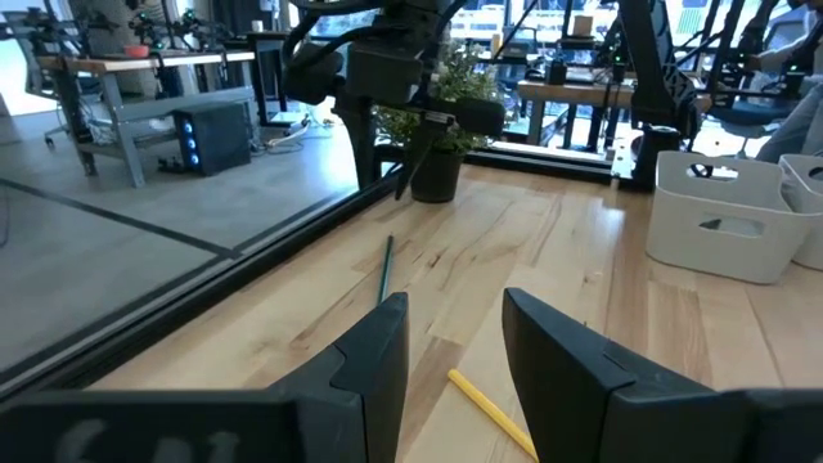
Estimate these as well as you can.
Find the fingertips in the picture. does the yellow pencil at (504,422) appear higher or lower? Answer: lower
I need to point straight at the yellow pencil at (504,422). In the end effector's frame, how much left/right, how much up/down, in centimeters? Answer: right 4.8 / down 15.2
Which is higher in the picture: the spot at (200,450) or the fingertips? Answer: the fingertips
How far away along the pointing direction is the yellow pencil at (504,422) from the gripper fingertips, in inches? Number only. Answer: 4.6
